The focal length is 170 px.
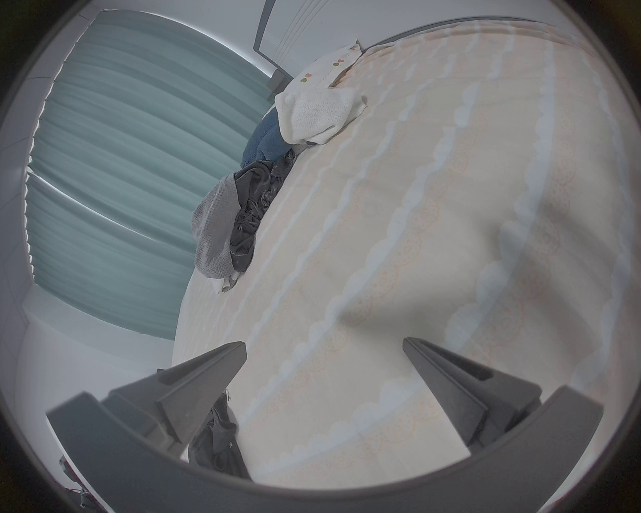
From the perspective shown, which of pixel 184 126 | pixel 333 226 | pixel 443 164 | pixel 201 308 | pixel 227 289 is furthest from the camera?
pixel 184 126

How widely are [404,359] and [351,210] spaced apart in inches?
5.37

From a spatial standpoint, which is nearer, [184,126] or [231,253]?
[231,253]

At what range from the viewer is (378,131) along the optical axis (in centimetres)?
18.3

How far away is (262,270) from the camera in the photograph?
0.862ft

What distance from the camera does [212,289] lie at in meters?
0.48

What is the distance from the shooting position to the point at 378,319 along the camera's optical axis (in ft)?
0.37

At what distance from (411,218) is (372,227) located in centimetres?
3.5

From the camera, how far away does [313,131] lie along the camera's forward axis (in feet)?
0.85

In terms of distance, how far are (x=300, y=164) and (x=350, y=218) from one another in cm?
22.1

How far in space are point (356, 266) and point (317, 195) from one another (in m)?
0.13

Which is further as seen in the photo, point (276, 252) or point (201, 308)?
point (201, 308)

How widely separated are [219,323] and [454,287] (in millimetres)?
415

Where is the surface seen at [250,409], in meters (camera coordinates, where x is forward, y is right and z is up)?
(0.168, -0.090, -0.197)

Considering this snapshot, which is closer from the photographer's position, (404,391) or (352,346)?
(404,391)

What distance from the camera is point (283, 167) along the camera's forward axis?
13.62 inches

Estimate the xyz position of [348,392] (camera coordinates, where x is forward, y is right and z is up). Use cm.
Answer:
(10.4, 2.0, -9.7)

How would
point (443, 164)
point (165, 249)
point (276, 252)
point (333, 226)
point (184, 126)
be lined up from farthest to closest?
point (165, 249) > point (184, 126) > point (276, 252) > point (333, 226) > point (443, 164)

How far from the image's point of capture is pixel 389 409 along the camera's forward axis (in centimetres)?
8.1

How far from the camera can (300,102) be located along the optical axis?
224 millimetres

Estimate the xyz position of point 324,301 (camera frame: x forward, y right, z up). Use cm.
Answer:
(15.2, 0.4, -4.0)

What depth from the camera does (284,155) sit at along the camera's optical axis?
1.113 ft

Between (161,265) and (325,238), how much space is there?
6.708 ft
